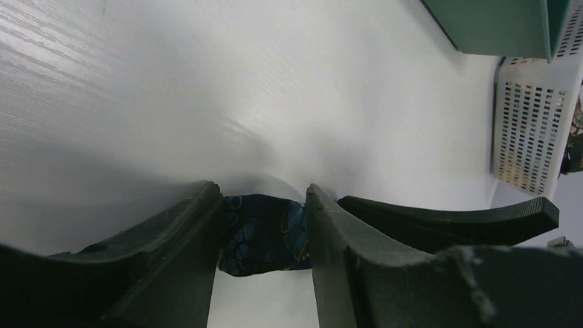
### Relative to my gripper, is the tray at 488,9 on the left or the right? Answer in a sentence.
Relative to my fingers, the tray at 488,9 is on my right.

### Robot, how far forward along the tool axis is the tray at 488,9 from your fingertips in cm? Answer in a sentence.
The approach depth from the fingertips to the tray at 488,9 is about 16.4 centimeters.

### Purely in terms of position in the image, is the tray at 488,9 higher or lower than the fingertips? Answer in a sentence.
The tray at 488,9 is higher in the image.

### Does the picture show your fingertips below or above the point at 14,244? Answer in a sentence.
In the picture, the fingertips are above the point at 14,244.

